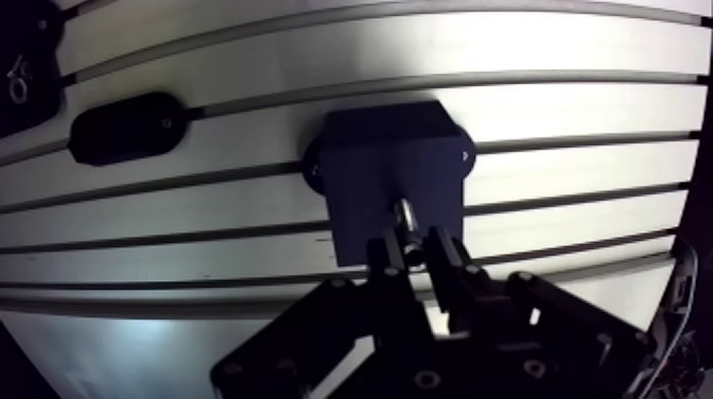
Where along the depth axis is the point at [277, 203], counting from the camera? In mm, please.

301

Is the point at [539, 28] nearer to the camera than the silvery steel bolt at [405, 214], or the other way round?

silvery steel bolt at [405, 214]

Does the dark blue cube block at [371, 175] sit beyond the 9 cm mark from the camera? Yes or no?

Yes

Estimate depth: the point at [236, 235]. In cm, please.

32.2

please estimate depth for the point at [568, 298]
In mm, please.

115

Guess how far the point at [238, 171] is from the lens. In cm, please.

29.8

